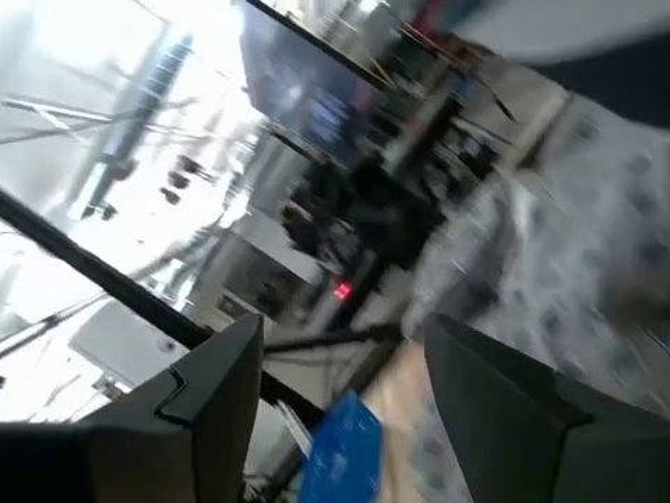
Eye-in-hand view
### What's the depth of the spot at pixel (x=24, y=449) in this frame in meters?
0.03

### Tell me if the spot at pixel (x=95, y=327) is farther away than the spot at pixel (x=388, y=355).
yes

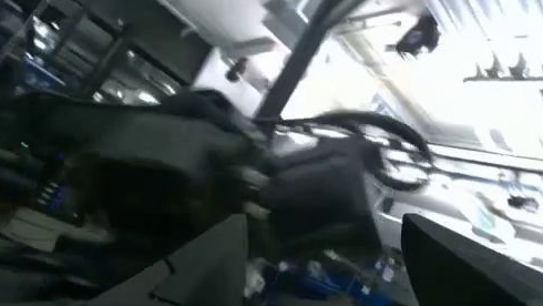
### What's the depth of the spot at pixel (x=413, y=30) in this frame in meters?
2.76

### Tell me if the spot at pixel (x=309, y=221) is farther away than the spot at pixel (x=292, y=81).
no

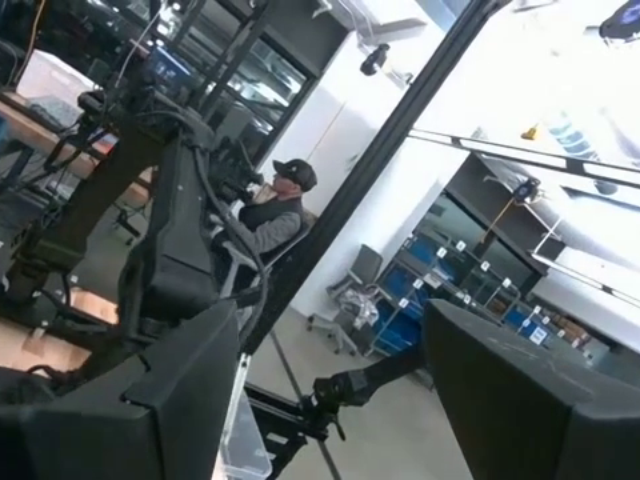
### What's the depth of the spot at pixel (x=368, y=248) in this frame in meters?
4.83

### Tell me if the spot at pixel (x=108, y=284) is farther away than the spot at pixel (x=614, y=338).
no

